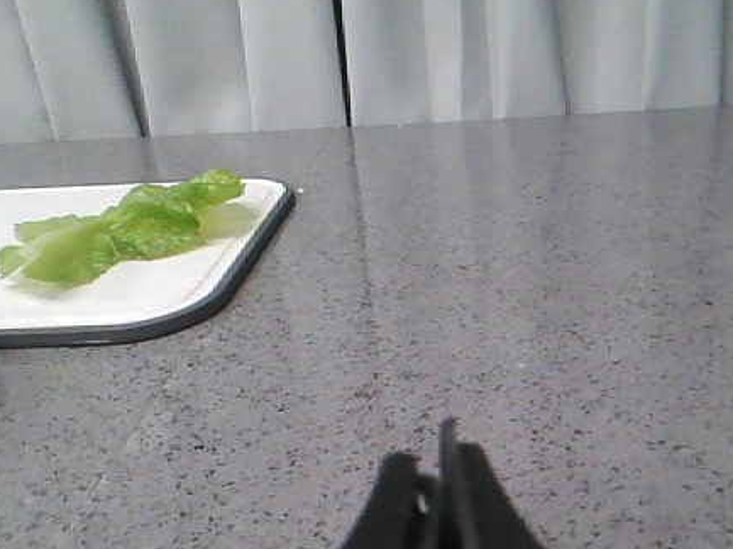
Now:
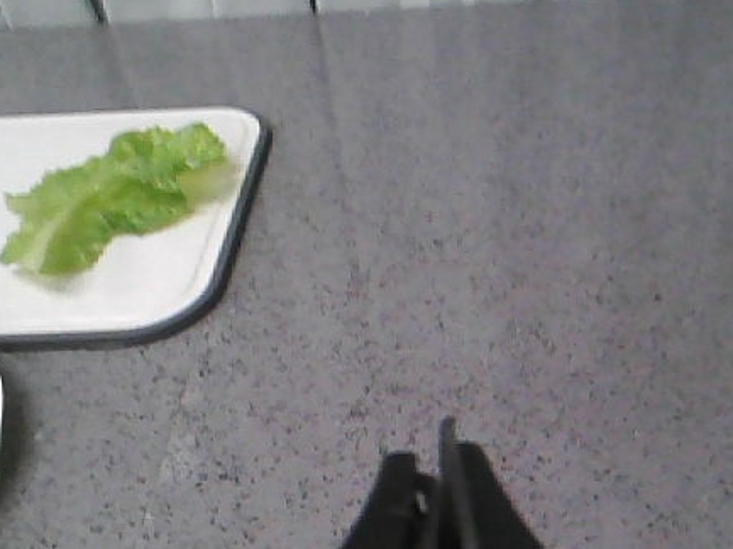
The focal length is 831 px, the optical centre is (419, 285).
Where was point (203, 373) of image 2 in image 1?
[193, 364]
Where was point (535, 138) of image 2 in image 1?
[567, 196]
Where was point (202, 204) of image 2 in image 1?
[216, 238]
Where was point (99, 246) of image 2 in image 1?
[103, 266]
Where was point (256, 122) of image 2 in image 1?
[281, 187]
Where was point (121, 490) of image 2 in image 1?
[77, 459]
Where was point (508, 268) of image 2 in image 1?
[539, 283]
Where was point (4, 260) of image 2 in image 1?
[0, 270]
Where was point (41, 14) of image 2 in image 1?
[88, 128]
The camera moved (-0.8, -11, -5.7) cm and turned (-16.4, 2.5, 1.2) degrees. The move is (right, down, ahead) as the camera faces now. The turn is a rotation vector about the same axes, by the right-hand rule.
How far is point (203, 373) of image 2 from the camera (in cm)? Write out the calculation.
Same point in image 1: (193, 364)
Lens distortion: small
Without the rotation = (193, 364) rotated by (16.4, -2.5, -1.2) degrees = (149, 129)
Shift in y = 129 - 373 = -244 px
Pixels from centre = 129 - 285 = -156 px
Depth = (focal length · move down - pixels from centre · move ahead) / shift = (831 · (-11) - (-156) · (-5.7)) / (-244) = (-9141 - 889.2) / (-244) = -10030.2 / (-244) = 41.1 cm
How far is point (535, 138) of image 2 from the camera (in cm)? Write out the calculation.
Same point in image 1: (567, 196)
Lens distortion: small
Without the rotation = (567, 196) rotated by (16.4, -2.5, -1.2) degrees = (535, -61)
Shift in y = -61 - 138 = -199 px
Pixels from centre = -61 - 285 = -346 px
Depth = (focal length · move down - pixels from centre · move ahead) / shift = (831 · (-11) - (-346) · (-5.7)) / (-199) = (-9141 - 1972.2) / (-199) = -11113.2 / (-199) = 55.8 cm
